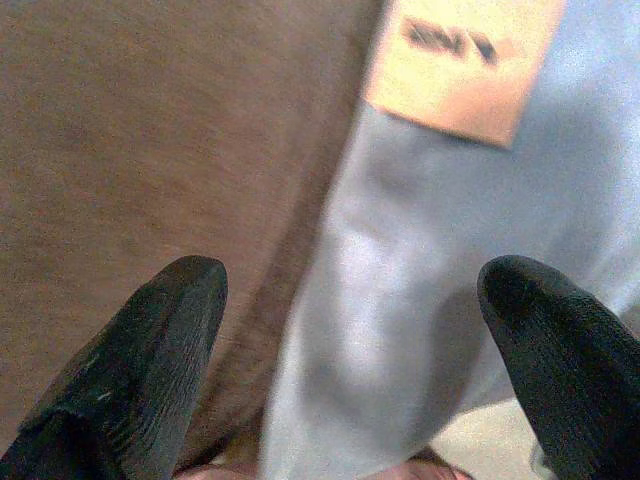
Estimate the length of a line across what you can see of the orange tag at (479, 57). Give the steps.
Actual size ≈ 4.3 cm
Edges: (385, 26), (534, 75)
Apparent size = √((534 - 385)² + (75 - 26)²) = 157 px
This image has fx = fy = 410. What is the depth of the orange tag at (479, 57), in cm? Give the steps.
Depth = focal length · actual size / apparent size = 410 · 4.3 / 157 = 11.2 cm
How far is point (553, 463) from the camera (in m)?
0.074
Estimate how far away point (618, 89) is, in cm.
10.8
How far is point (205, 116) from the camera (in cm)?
16.6
